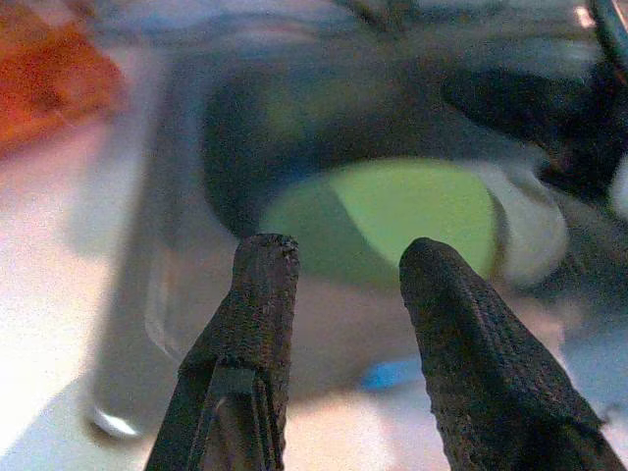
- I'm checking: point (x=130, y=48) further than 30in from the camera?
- No.
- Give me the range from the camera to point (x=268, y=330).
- Close to 6.7cm.
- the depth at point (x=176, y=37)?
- The camera is 45.3cm from point (x=176, y=37).
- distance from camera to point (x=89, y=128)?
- I'd estimate 28.6cm.
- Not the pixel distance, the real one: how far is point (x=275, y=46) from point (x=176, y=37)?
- About 11.8cm apart.
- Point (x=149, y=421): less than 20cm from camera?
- Yes.
